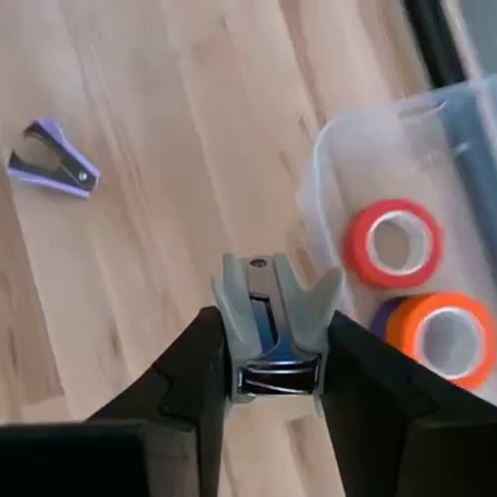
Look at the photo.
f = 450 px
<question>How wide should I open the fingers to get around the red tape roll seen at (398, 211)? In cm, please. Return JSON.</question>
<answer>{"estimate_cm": 6.4}</answer>
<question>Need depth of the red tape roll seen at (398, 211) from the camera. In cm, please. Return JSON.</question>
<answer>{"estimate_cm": 30.1}</answer>
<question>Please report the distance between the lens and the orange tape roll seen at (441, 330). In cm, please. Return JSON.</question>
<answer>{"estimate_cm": 27.7}</answer>
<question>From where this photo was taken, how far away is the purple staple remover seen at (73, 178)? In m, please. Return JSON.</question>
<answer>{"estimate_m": 0.302}</answer>
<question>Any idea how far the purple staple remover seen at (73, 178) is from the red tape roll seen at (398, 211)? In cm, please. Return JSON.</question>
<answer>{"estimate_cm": 22.1}</answer>
